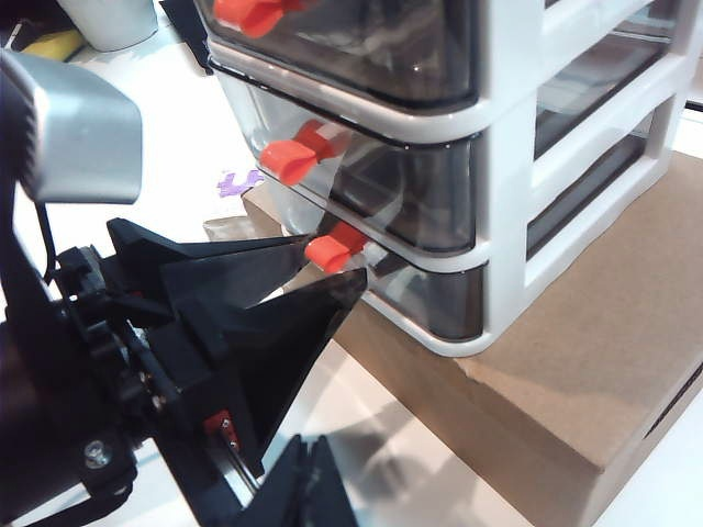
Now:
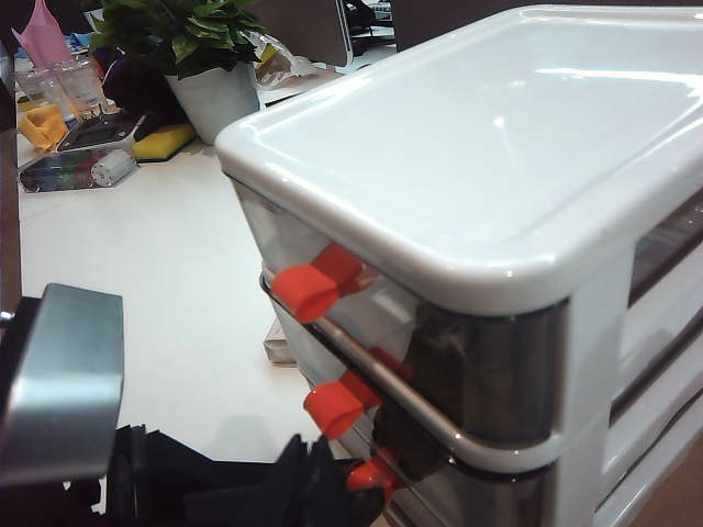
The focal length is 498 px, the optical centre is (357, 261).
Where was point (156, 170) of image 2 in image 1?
hidden
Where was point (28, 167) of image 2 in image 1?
out of view
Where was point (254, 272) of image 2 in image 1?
[178, 168]
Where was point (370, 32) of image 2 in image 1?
out of view
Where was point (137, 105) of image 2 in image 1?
[11, 15]
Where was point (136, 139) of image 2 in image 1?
[16, 52]
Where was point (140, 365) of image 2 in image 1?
hidden
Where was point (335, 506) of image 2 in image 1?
on the gripper
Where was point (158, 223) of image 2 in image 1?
hidden
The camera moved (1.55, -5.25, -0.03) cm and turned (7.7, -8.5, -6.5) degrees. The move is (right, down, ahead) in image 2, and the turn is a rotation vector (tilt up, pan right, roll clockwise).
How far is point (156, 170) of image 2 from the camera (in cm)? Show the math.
Match in image 1: hidden, so can't triangulate
Depth ~ 84.9 cm
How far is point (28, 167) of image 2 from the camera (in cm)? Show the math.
Match in image 1: out of view, so can't triangulate
Depth ~ 86.9 cm
